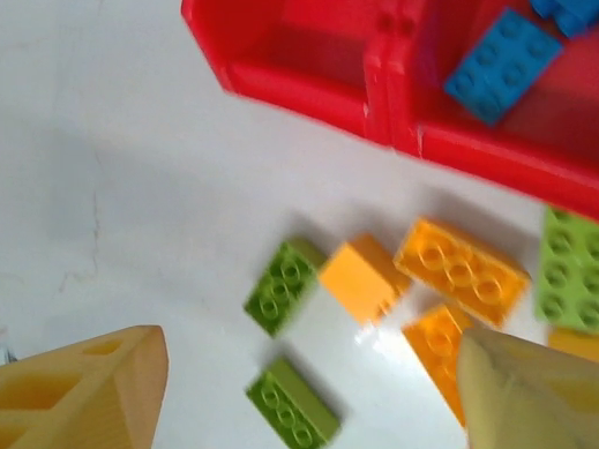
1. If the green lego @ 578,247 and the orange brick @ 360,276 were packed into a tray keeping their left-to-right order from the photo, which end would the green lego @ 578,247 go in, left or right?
Right.
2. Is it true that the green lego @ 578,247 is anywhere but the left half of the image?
Yes.
